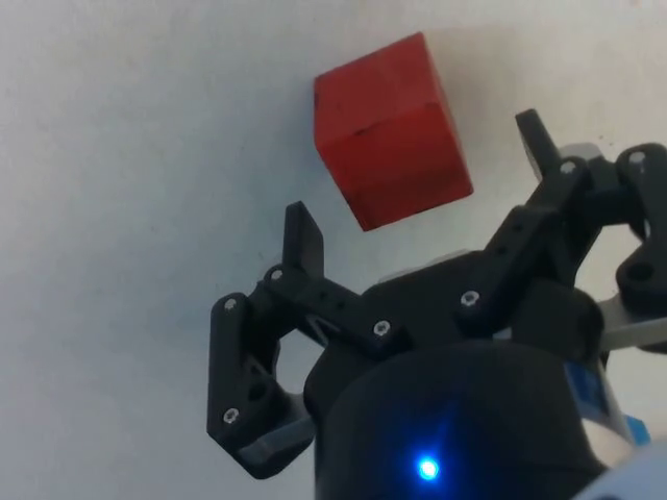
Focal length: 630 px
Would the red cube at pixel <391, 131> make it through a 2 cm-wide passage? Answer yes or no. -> No.
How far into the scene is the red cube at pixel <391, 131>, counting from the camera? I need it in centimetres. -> 22.2 cm.
